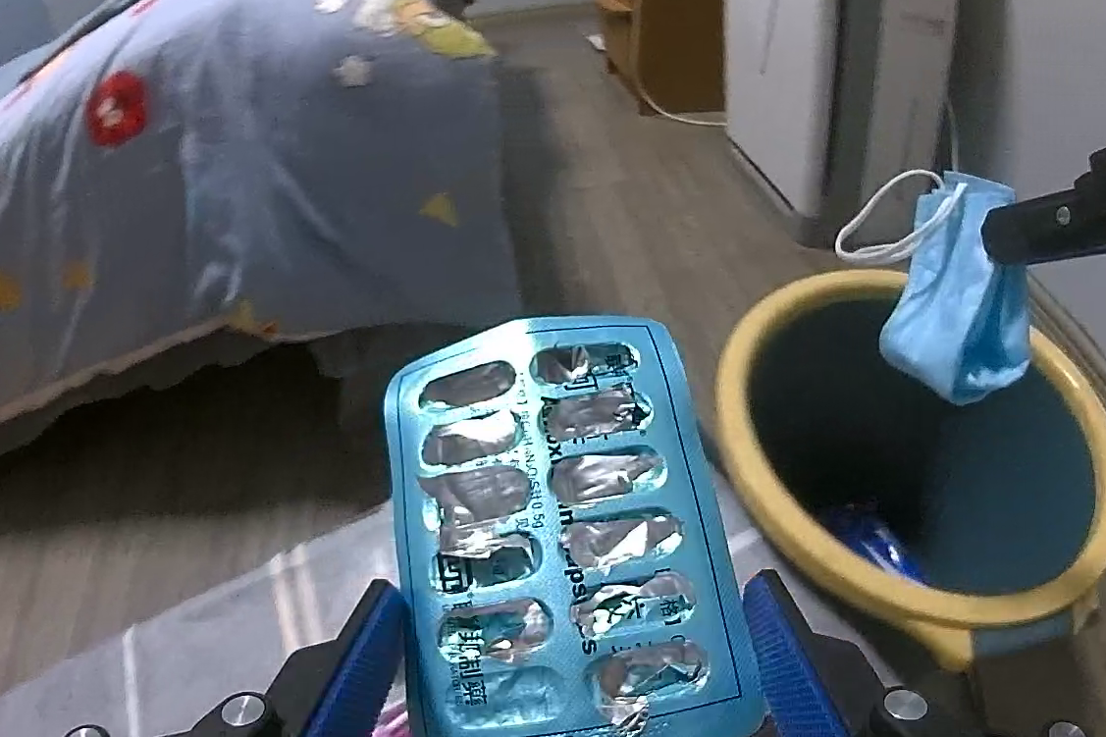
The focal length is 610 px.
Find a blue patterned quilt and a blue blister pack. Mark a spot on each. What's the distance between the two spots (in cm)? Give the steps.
Blue patterned quilt: at (263, 143), depth ~ 39.8 cm
Blue blister pack: at (579, 635), depth ~ 10.6 cm
Offset across the image ~ 37.1 cm
Depth offset = 39.8 - 10.6 = 29.2 cm
Straight-line distance = sqrt(offset across the image**2 + depth offset**2) = sqrt(37.1**2 + 29.2**2) = 47.2 cm
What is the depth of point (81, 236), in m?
0.417
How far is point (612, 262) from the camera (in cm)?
86.5
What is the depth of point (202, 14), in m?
0.353
